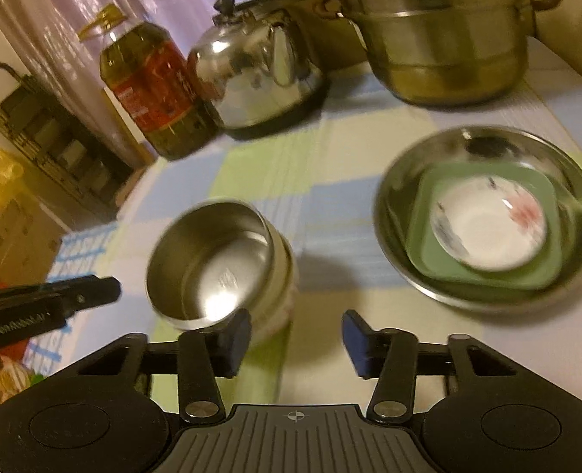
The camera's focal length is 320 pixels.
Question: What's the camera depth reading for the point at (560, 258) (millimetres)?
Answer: 190 mm.

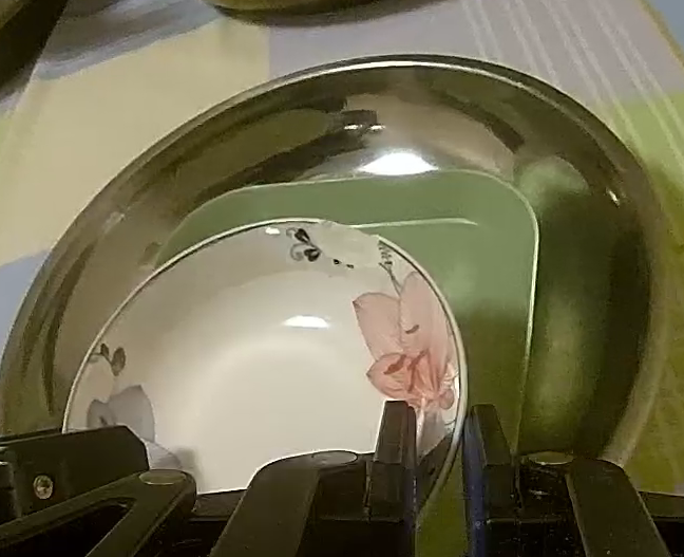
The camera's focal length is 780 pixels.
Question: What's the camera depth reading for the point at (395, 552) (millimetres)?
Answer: 93 mm.

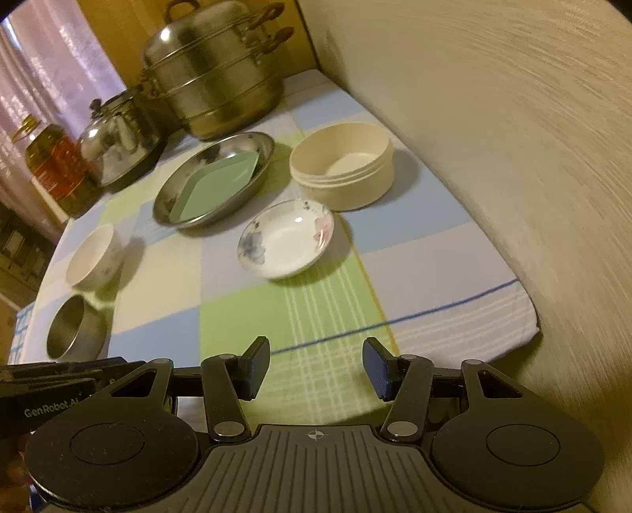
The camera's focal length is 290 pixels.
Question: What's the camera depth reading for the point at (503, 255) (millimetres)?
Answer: 233 mm.

